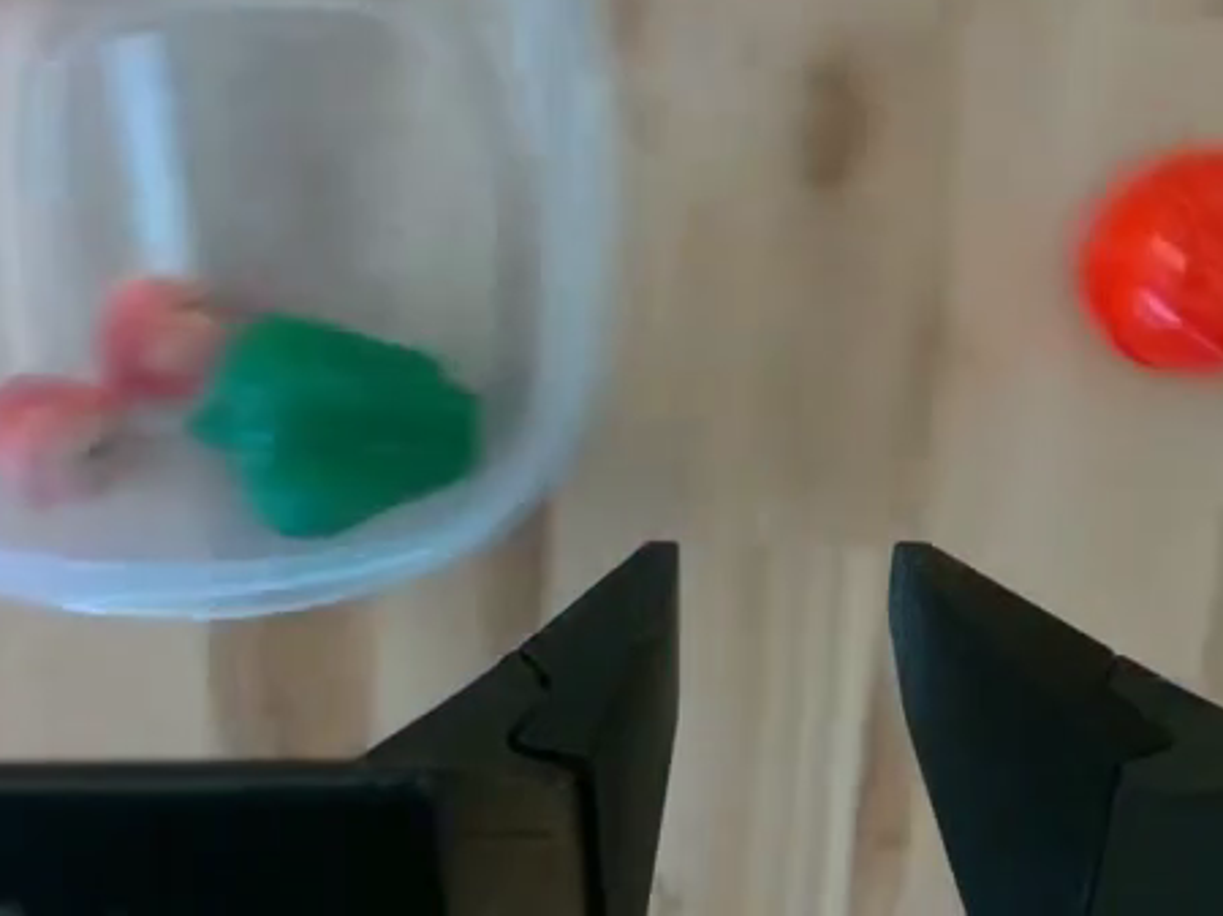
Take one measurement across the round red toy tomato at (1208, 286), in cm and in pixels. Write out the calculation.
True size ~ 5.4 cm
Edge pixels: (1208, 142), (1208, 373)
Size in the image = 373 - 142 = 231 px
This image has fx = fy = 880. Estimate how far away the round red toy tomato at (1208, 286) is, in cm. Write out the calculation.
Depth = focal length * true size / size in the image = 880 * 5.4 / 231 = 20.6 cm
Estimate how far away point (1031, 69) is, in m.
0.219
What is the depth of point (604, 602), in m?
0.086
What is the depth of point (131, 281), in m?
0.214
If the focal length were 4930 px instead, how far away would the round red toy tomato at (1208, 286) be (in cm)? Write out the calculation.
Depth = focal length * true size / size in the image = 4930 * 5.4 / 231 = 115.2 cm
